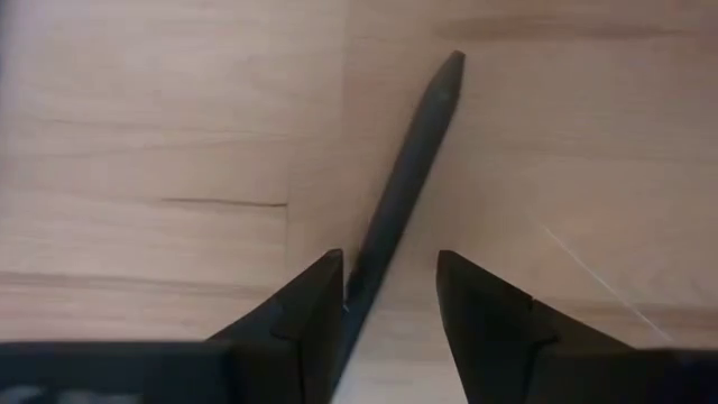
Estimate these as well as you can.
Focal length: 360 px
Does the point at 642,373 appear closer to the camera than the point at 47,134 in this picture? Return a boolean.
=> true
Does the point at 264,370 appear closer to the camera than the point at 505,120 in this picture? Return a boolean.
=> true
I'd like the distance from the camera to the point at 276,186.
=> 10.6 cm
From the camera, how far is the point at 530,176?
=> 10.3 cm
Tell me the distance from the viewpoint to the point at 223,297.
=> 11.5 cm
